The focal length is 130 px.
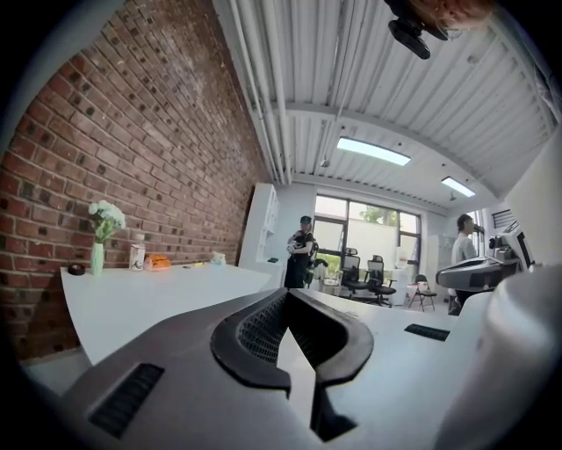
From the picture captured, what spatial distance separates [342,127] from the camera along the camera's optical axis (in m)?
1.694

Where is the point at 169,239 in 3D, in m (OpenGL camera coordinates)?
(-0.755, -0.100, -0.711)

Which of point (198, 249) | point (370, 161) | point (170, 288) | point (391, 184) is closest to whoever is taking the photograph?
point (170, 288)

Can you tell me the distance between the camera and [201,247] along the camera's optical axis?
3.451 ft

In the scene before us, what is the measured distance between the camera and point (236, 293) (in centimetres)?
61.5

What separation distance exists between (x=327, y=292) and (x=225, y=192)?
9.174ft

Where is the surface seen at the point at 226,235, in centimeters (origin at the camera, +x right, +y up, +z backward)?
(-68.1, -12.8, -148.6)

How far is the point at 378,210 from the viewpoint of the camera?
10.816ft

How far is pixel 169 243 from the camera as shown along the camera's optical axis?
0.706 metres

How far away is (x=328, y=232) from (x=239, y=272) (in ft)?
9.024

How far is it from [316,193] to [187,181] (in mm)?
2884

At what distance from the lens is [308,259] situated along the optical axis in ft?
6.781

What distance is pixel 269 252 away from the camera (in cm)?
289.3

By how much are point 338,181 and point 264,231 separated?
2.321 metres

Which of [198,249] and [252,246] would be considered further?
[252,246]

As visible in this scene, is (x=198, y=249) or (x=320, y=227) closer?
(x=198, y=249)

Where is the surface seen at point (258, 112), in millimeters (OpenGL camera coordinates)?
(-316, 1349, -1303)

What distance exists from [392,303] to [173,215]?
402.0 cm

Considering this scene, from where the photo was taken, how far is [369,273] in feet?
8.399

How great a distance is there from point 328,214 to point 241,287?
3096 millimetres

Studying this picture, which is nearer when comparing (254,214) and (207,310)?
(207,310)

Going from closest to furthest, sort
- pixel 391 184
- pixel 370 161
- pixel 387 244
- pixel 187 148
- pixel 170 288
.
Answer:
pixel 170 288
pixel 187 148
pixel 370 161
pixel 391 184
pixel 387 244

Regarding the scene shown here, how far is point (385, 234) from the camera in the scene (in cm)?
316.9
